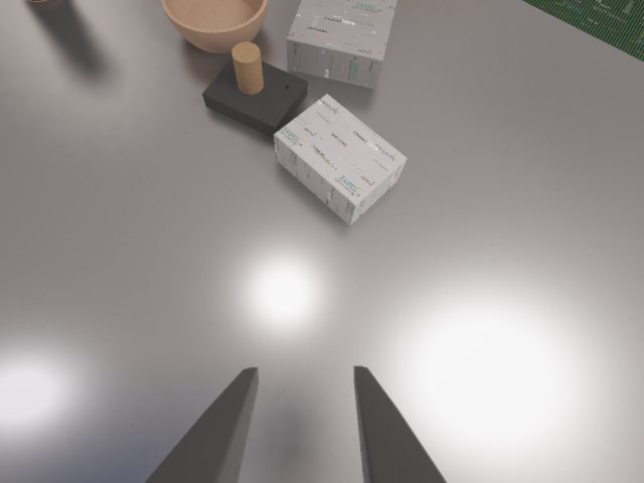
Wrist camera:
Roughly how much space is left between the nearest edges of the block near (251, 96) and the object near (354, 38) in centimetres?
2
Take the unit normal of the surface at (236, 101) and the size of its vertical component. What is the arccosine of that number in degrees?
0
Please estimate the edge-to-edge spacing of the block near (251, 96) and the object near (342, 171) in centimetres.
2
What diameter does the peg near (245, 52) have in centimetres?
3
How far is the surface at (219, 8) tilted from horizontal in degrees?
0
